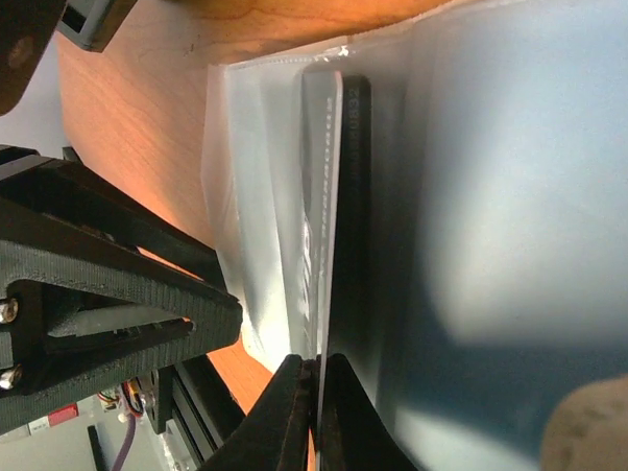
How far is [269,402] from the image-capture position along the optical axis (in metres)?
0.07

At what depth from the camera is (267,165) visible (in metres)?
0.13

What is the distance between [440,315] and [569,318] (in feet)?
0.09

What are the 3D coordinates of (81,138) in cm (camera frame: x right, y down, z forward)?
(-21.9, -9.1, 38.0)

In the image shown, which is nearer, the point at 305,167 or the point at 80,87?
the point at 305,167

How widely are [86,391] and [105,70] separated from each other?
9.22 inches

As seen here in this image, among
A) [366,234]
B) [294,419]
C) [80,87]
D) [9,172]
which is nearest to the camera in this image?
[294,419]

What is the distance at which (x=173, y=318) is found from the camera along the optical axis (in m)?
0.14

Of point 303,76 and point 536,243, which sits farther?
point 303,76

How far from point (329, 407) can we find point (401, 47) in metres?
0.07

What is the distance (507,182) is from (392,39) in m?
0.04

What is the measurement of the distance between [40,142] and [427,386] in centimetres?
57.6

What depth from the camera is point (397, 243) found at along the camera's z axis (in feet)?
0.31

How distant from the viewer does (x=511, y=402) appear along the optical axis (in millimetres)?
79

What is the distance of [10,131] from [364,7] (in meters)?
0.55

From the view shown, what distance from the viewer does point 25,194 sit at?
0.426 feet

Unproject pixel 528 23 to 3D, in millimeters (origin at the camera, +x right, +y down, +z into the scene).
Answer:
(34, -34, 64)

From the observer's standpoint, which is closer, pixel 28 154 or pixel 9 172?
pixel 9 172

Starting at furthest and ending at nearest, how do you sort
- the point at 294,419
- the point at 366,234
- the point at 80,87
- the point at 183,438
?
1. the point at 80,87
2. the point at 183,438
3. the point at 366,234
4. the point at 294,419

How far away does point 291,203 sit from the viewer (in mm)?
122

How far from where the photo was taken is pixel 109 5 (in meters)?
0.14

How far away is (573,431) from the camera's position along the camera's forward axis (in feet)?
0.23

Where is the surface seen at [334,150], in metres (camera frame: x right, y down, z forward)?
(0.005, -0.020, 0.097)
